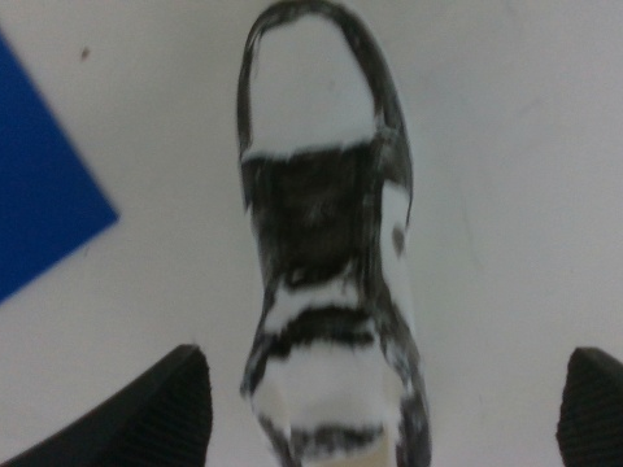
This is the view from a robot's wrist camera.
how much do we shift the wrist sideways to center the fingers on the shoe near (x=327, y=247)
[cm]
left by 1.2
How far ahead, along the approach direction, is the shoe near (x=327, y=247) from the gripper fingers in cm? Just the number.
4.0
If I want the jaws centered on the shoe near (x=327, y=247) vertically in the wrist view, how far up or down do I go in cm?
up by 1.7
